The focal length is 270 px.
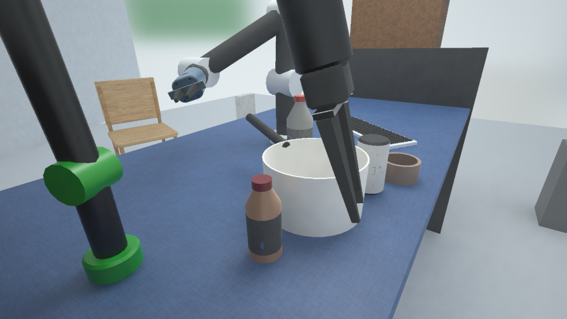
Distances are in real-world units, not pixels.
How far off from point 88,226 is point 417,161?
648 millimetres

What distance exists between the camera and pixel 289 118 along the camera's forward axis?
670mm

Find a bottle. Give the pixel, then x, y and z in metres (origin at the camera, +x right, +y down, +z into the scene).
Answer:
(263, 221), at (-0.028, 0.088, 0.382)

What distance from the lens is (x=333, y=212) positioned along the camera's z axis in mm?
449

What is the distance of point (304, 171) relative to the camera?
2.063 ft

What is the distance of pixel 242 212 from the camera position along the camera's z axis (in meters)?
0.537

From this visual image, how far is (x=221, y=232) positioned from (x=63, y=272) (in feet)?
0.774

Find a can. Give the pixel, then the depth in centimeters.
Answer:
(377, 161), 55.7 centimeters

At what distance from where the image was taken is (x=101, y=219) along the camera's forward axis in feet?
1.172

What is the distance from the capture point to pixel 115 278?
0.377m

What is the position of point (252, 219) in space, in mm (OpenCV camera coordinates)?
(-44, 87, 385)

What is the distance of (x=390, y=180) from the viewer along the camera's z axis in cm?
63.8

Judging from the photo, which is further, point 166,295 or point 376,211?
point 376,211

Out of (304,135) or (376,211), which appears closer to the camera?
(376,211)

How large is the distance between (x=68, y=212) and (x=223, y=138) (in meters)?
0.516

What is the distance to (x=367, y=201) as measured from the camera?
56.9 cm

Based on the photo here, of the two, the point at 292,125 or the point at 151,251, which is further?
the point at 292,125

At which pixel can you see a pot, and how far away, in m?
(307,195), 0.434 m

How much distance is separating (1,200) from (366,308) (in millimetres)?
780

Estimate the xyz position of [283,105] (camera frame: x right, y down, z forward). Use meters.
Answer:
(0.001, -0.170, 0.843)
